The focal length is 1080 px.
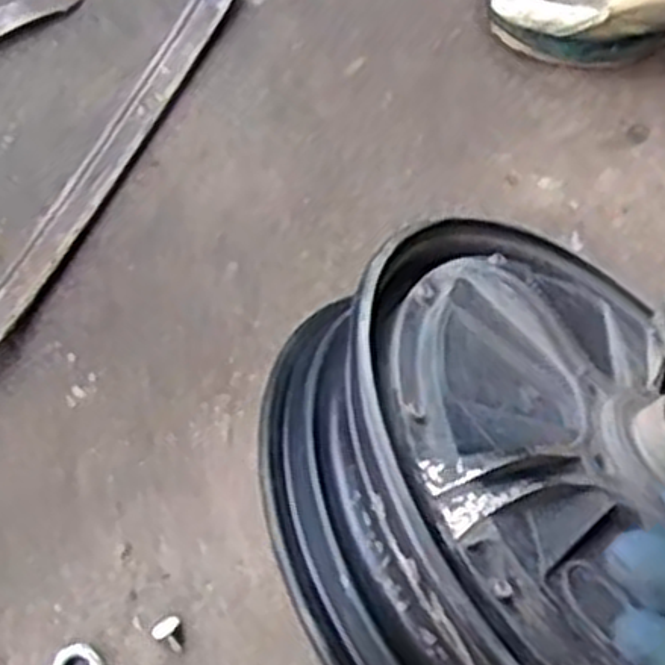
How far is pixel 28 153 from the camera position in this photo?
0.60 m

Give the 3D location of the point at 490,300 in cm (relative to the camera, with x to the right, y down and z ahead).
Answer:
(6.5, -1.4, 46.0)

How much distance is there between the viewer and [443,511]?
38.4 centimetres

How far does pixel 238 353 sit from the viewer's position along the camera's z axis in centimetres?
58.8

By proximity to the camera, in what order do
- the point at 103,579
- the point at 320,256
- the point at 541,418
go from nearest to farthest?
the point at 541,418, the point at 103,579, the point at 320,256

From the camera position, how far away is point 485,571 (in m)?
0.38

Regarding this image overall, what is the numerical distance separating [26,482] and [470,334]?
24.9cm

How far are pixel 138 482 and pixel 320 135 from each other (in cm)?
22.5

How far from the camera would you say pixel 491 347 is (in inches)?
17.46

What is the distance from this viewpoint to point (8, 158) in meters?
0.59

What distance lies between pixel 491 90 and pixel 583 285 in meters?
0.18

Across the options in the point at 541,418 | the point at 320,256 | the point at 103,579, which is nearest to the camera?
the point at 541,418

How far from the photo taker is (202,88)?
0.62m

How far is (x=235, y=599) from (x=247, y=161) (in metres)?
0.24

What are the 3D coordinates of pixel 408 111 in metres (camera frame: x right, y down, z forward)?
(0.045, -0.132, 0.639)

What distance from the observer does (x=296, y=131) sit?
2.061ft

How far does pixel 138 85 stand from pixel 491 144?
0.21m

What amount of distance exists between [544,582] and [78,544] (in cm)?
25.8

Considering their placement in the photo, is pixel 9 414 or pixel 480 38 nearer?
pixel 9 414

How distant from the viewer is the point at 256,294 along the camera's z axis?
1.967 feet

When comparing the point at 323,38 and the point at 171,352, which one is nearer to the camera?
the point at 171,352

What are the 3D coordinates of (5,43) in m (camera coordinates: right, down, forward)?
(-0.193, -0.170, 0.608)

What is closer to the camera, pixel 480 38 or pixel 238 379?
pixel 238 379
